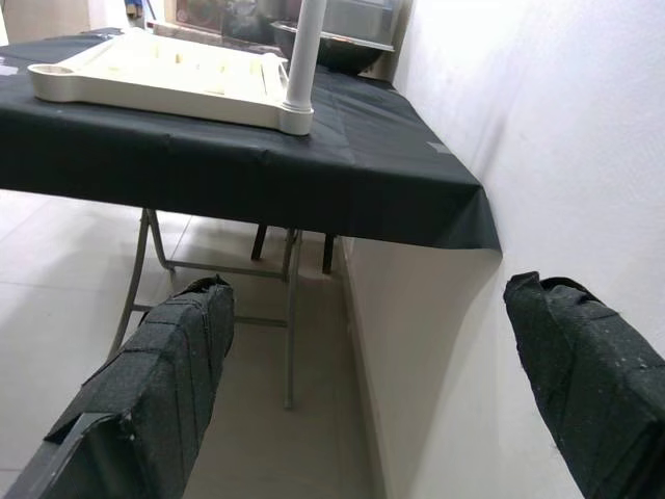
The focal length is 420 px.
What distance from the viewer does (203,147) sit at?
1.783 feet

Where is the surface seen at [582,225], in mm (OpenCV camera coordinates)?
(266, -23, 445)

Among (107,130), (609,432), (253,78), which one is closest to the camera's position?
(609,432)

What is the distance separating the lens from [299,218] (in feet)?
1.899

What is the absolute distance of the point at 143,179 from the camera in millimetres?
545

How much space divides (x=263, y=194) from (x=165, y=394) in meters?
0.507

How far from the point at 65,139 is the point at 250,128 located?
24.1 centimetres

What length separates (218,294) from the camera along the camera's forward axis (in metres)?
0.098

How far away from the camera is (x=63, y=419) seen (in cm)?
6.0

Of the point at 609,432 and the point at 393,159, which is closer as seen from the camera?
the point at 609,432

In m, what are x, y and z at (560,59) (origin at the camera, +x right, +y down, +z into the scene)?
(0.282, -0.232, 0.516)

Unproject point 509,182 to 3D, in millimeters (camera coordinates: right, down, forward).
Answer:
(253, -92, 597)

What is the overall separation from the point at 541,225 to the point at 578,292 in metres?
0.474

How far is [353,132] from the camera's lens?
0.725 m

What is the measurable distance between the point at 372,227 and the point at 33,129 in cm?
44.7

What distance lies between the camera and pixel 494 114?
26.03 inches

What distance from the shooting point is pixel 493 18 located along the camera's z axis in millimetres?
704

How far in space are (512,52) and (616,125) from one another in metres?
0.269

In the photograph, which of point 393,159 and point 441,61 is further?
point 441,61

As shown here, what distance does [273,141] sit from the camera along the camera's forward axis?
0.599 meters

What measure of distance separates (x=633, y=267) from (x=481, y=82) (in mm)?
449

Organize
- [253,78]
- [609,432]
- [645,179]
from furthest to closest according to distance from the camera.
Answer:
[253,78], [645,179], [609,432]

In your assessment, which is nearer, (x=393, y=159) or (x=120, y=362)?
(x=120, y=362)
